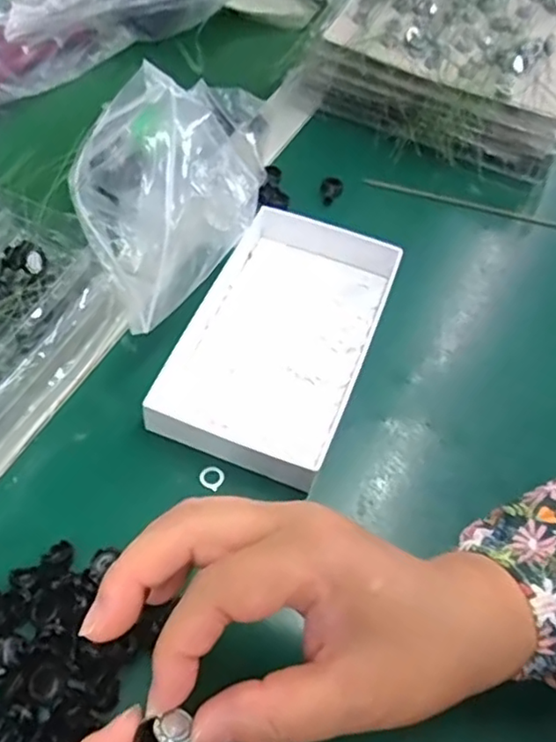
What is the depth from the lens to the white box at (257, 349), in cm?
38.8
